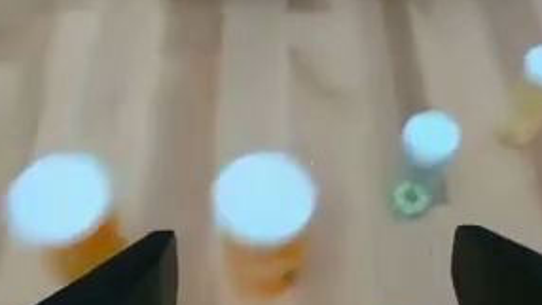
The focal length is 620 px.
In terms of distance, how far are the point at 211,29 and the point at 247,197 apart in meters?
0.19

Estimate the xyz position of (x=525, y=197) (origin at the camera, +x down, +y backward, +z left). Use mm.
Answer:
(25, -347, -143)

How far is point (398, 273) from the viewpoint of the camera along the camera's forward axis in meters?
0.32

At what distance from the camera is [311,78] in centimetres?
39.8

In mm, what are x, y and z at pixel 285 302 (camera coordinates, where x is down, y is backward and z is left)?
(75, -308, -7)

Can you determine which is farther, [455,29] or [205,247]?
[455,29]

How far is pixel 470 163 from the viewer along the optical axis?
0.36m

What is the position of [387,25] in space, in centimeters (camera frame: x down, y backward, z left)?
(-8.8, -42.8, -8.1)

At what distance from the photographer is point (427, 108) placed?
384mm

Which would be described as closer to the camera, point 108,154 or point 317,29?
point 108,154

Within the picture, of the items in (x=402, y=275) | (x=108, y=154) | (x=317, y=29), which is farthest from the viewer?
(x=317, y=29)

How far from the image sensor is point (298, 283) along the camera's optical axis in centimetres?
31.5

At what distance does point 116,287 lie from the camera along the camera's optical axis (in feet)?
0.26

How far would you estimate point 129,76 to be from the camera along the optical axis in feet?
1.30

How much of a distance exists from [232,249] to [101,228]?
0.06 meters

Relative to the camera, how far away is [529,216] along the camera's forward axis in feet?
1.11

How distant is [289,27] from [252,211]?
0.20 meters

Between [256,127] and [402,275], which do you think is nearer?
[402,275]

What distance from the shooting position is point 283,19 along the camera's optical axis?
1.411 ft

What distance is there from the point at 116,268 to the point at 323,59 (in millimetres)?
335

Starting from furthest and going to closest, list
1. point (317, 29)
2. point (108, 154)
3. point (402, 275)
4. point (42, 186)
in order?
point (317, 29) → point (108, 154) → point (402, 275) → point (42, 186)

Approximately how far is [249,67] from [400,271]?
16.6 cm

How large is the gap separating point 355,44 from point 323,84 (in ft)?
0.14
